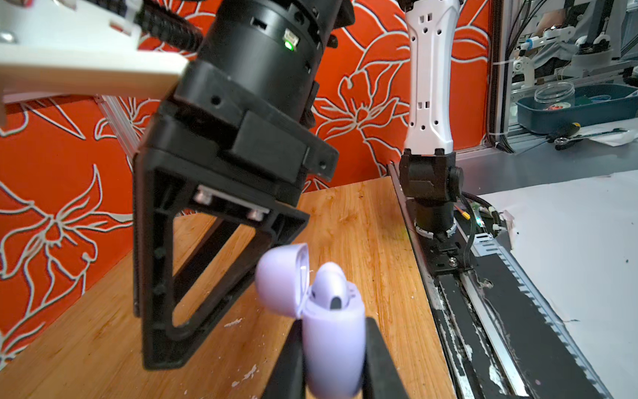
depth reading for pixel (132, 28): 10.0cm
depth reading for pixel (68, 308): 55.4cm
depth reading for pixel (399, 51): 59.2cm
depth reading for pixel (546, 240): 36.4cm
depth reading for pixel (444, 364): 27.4cm
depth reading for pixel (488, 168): 56.5cm
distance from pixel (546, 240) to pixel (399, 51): 48.2cm
